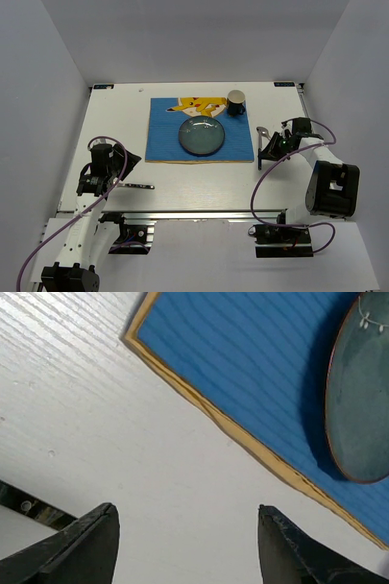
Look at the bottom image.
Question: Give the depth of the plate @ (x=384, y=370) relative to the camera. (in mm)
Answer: The depth is 432 mm.

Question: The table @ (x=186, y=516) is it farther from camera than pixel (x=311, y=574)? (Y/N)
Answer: Y

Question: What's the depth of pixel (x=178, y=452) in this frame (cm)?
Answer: I'd estimate 30.7 cm.

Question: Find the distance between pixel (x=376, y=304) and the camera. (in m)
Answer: Maybe 0.393 m.

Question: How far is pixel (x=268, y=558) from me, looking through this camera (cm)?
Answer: The camera is 12.1 cm from pixel (x=268, y=558).

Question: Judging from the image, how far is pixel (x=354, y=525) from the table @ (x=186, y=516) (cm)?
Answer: They're about 25.4 cm apart.

